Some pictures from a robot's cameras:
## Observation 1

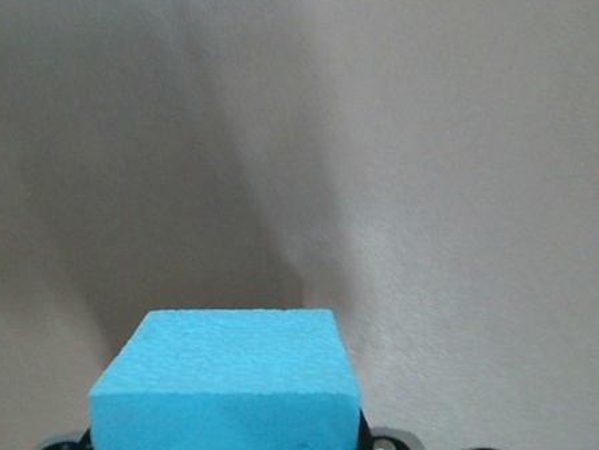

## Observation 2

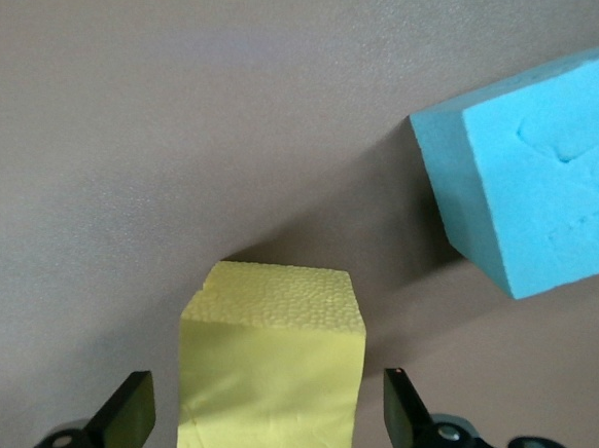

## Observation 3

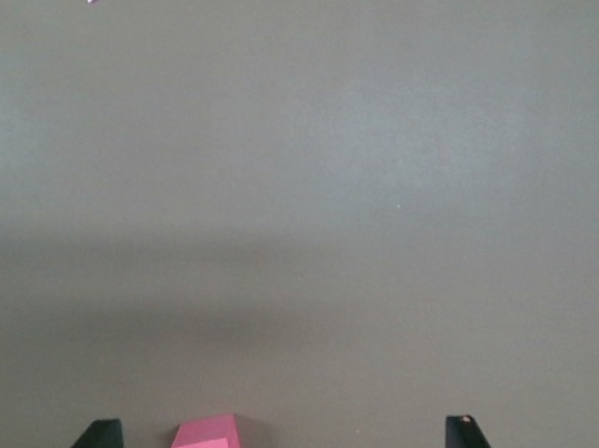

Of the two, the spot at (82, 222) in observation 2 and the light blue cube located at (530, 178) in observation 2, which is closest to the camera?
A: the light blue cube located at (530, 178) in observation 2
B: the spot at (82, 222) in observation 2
A

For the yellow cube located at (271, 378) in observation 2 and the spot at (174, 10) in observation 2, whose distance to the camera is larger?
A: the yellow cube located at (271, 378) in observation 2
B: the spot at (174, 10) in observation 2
B

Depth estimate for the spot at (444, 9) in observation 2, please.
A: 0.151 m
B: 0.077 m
A

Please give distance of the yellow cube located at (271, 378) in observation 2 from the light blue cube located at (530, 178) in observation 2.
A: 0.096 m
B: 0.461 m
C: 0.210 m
A

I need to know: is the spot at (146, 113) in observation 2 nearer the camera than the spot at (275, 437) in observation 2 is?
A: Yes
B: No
B

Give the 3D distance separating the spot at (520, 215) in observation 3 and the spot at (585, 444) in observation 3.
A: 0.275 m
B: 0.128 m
A

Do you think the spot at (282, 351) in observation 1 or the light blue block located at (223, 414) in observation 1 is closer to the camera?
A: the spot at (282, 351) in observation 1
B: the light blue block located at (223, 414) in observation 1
B

